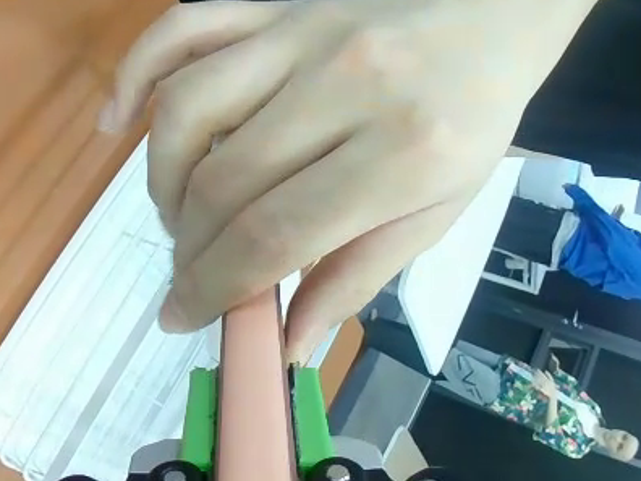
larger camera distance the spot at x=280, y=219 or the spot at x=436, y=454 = spot at x=436, y=454
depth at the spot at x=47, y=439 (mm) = 529
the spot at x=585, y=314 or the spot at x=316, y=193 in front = spot at x=316, y=193
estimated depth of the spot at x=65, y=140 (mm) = 471
